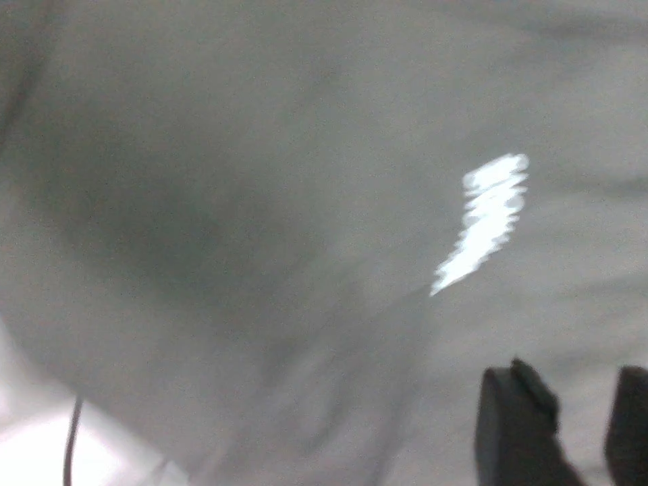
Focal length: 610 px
What's the z-distance of the spot at pixel (19, 102) from the camera in cm?
Answer:
~23.1 cm
What's the z-distance of the spot at pixel (439, 399) from the camera in cm?
Answer:
~25.7 cm
What's the z-distance of the spot at pixel (145, 382) from the camera in cm?
Answer:
~25.3 cm
